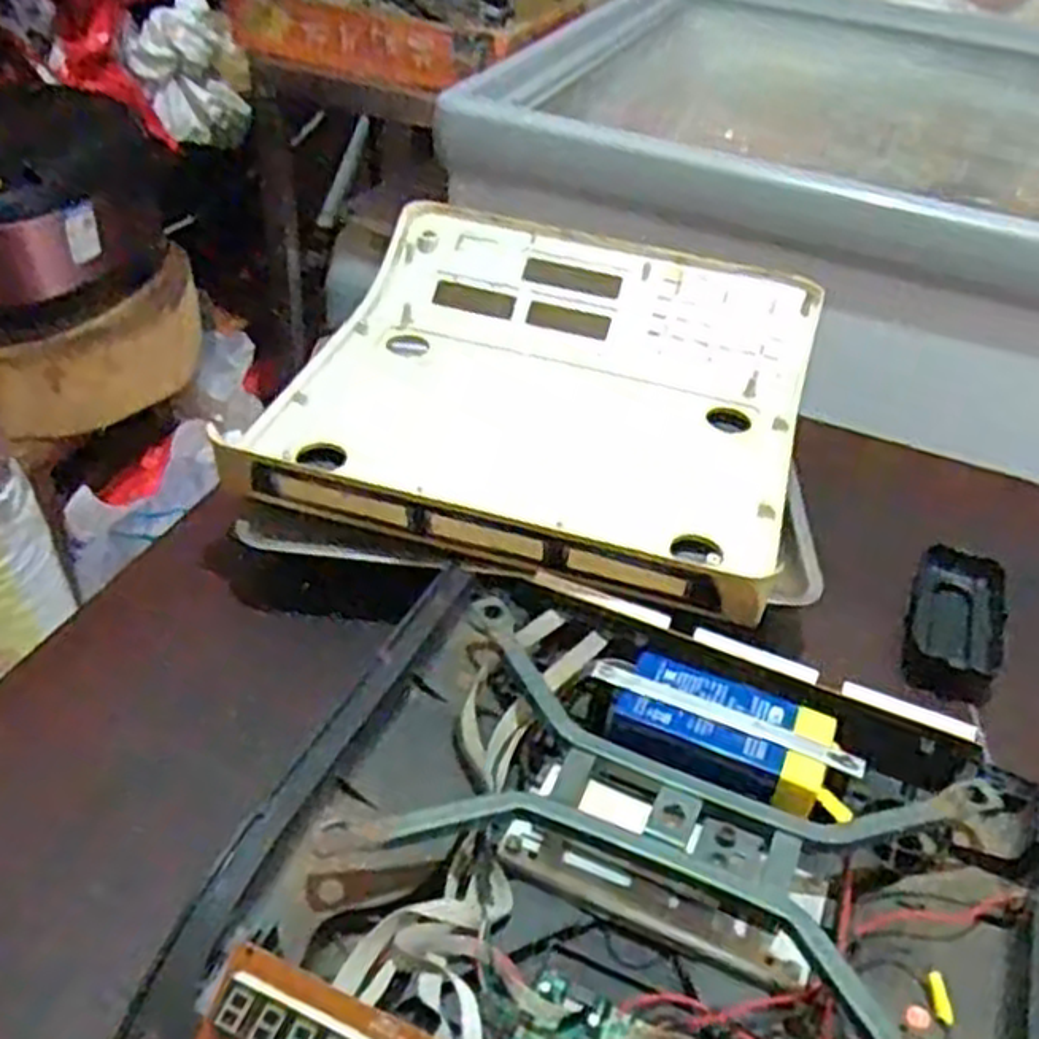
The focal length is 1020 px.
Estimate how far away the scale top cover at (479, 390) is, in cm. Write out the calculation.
Edge pixels: (212, 440), (809, 536)
Actual span ≈ 41.3 cm
Apparent span = √((809 - 212)² + (536 - 440)²) = 605 px
Distance from the camera = focal length × actual span / apparent span = 1020 × 41.3 / 605 = 69.6 cm
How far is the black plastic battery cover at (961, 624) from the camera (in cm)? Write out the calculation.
Edge pixels: (952, 547), (952, 701)
Actual span ≈ 9.5 cm
Apparent span = 701 - 547 = 154 px
Distance from the camera = focal length × actual span / apparent span = 1020 × 9.5 / 154 = 62.9 cm
